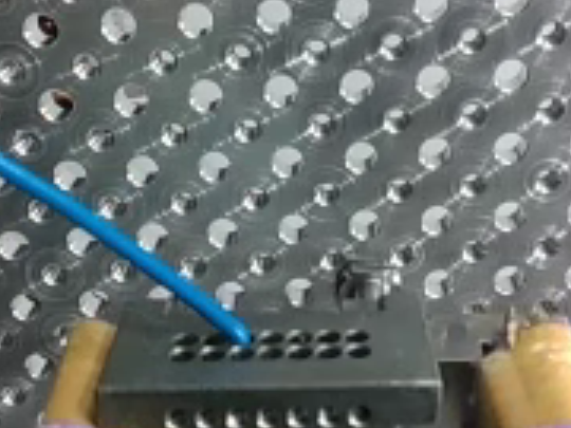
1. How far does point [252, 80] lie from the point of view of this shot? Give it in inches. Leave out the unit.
9.9
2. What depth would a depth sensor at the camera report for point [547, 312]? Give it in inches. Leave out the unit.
10.9
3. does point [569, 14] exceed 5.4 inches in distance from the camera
yes
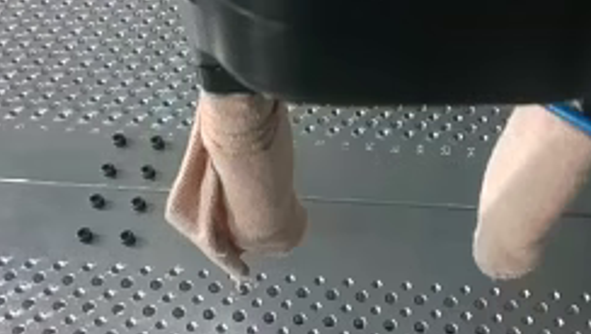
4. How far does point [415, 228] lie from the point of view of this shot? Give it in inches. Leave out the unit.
19.8
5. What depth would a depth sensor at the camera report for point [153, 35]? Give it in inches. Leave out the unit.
25.6
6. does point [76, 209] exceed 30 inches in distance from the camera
no
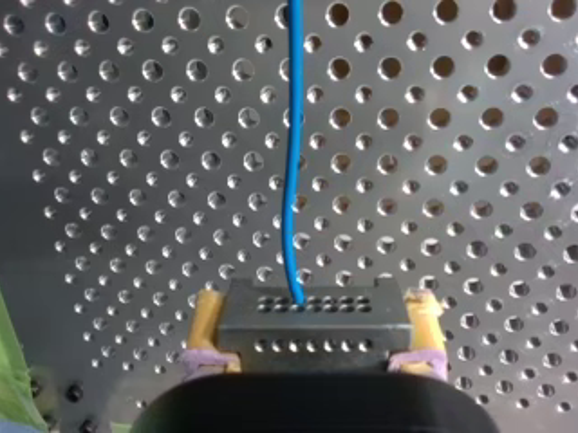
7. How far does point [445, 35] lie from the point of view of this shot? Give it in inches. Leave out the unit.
8.1
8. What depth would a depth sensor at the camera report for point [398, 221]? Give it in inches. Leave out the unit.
9.6
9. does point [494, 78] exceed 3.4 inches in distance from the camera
yes
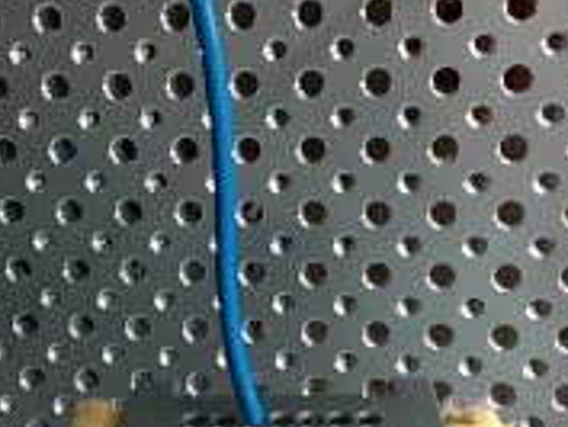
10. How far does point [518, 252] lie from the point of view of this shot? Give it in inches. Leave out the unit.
11.6
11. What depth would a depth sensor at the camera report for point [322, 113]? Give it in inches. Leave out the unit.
11.5
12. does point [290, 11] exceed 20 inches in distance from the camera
no
